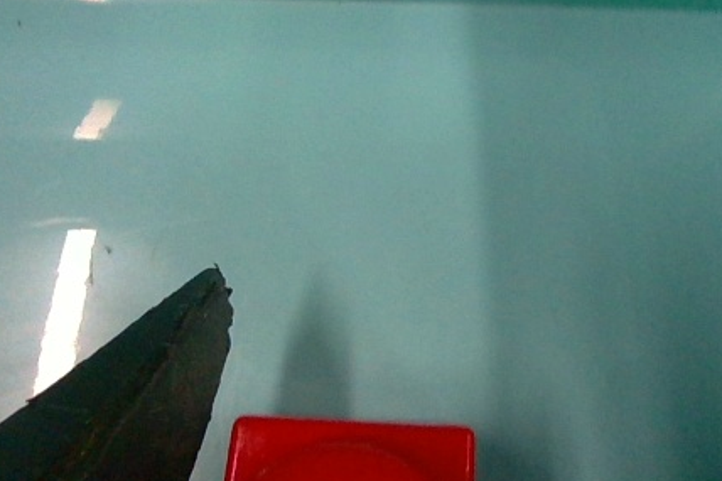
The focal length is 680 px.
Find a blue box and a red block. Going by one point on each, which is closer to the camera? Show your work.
Blue box: pixel (405, 145), depth ≈ 13.8 cm
Red block: pixel (350, 475), depth ≈ 7.9 cm
Depths: 7.9 < 13.8
Answer: red block
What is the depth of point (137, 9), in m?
0.145
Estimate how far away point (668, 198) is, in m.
0.138
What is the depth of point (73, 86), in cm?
13.8
